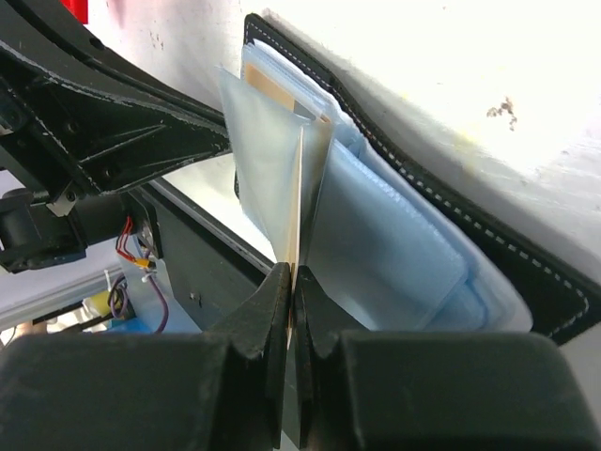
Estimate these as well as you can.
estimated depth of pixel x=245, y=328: 0.081 meters
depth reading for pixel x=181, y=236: 0.355 meters
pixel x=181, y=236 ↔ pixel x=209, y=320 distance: 0.088 meters
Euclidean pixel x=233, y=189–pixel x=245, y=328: 0.160 meters
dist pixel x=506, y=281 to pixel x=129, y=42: 0.324 meters
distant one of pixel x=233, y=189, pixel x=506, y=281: Pixel x=233, y=189
